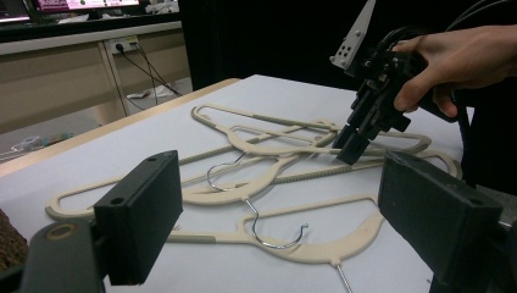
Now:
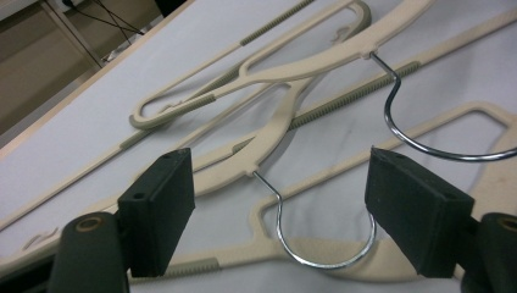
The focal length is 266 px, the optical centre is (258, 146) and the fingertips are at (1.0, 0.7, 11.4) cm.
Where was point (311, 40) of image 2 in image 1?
[297, 138]
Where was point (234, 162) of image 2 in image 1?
[234, 192]
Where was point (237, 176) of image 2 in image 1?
[234, 199]
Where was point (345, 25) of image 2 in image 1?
[320, 135]
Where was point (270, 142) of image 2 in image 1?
[258, 187]
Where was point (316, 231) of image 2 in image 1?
[272, 234]
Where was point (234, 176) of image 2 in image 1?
[233, 199]
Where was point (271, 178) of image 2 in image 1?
[254, 206]
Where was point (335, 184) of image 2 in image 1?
[289, 217]
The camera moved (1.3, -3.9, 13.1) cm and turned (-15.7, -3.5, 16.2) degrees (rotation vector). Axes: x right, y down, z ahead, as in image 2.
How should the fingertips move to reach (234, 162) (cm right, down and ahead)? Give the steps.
In image 1: (234, 192)
Lens distortion: small
Without the rotation = (234, 192) rotated by (15.7, 3.5, -16.2) degrees = (254, 122)
Parallax in y = 122 - 162 = -40 px
Pixels from centre = 122 - 146 = -24 px
Depth = (focal length * move down - pixels from centre * move ahead) / parallax = (266 * (-3.9) - (-24) * 13.1) / (-40) = (-1037.4 - (-314.4)) / (-40) = -723 / (-40) = 18.1 cm
Right of the camera = (x - centre x) * depth / focal length = (234 - 258) * 18.1 / 266 = -1.6 cm
Down from the camera = (y - centre y) * depth / focal length = (162 - 146) * 18.1 / 266 = 1.1 cm
Offset = (right, down, depth) - fingertips = (-1.6, 1.1, 18.1) - (1.0, 0.7, 11.4) = (-2.6, 0.4, 6.7) cm
Would the fingertips close on that exact spot? no
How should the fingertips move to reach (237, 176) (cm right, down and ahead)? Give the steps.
In image 1: (234, 199)
Lens distortion: small
Without the rotation = (234, 199) rotated by (15.7, 3.5, -16.2) degrees = (256, 128)
Parallax in y = 128 - 176 = -48 px
Pixels from centre = 128 - 146 = -18 px
Depth = (focal length * move down - pixels from centre * move ahead) / parallax = (266 * (-3.9) - (-18) * 13.1) / (-48) = (-1037.4 - (-235.8)) / (-48) = -801.6 / (-48) = 16.7 cm
Right of the camera = (x - centre x) * depth / focal length = (237 - 258) * 16.7 / 266 = -1.3 cm
Down from the camera = (y - centre y) * depth / focal length = (176 - 146) * 16.7 / 266 = 1.9 cm
Offset = (right, down, depth) - fingertips = (-1.3, 1.9, 16.7) - (1.0, 0.7, 11.4) = (-2.3, 1.2, 5.3) cm
Would the fingertips close on that exact spot? no
